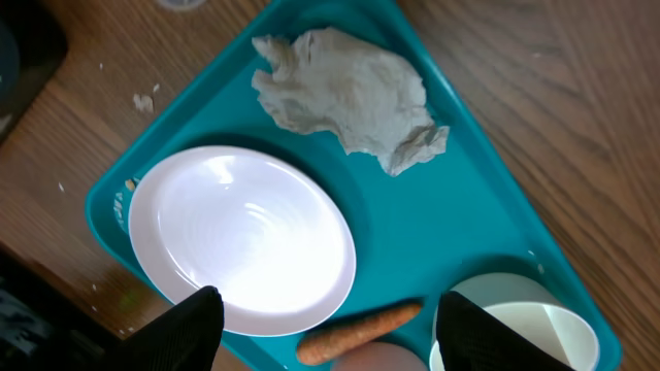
Along the optical axis, the point at column 118, row 97 is offset behind the point at column 487, row 332 by 177 mm.
The estimated depth of the point at column 66, row 295 from the camera is 351 mm.
Of the point at column 362, row 138 and the point at column 436, row 239, the shallower in depth is the point at column 362, row 138.
The camera sees the point at column 411, row 193 at a depth of 251 mm.
The depth of the point at column 293, row 226 is 266 mm.
Measured in 3D, the distance from the point at column 118, row 97 to the point at column 436, row 239 is 266 mm.
